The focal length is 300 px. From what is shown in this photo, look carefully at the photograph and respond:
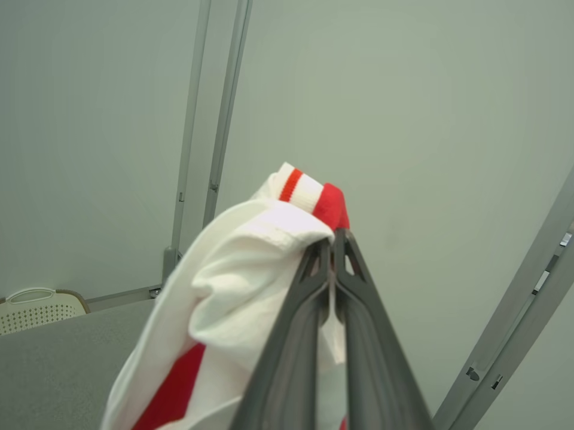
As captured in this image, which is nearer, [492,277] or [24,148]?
[492,277]

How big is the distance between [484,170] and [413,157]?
12.4 cm

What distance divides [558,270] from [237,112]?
2.756ft

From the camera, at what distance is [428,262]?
1.740ft

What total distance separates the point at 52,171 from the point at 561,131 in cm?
111.7

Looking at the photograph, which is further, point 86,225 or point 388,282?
point 86,225

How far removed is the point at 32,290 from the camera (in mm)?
920

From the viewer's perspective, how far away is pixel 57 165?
0.838 metres

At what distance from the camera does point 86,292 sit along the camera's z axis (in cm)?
103.0

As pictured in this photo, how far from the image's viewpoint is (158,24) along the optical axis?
838 mm

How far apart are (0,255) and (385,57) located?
3.529ft

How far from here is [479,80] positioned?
0.447 meters

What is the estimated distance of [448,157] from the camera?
491 millimetres

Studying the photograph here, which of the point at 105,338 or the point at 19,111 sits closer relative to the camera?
the point at 105,338

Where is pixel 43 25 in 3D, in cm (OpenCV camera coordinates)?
(-56.4, -44.1, 71.5)

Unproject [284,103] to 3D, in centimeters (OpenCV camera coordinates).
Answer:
(-0.4, -28.5, 75.4)

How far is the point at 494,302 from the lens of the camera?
0.457 meters
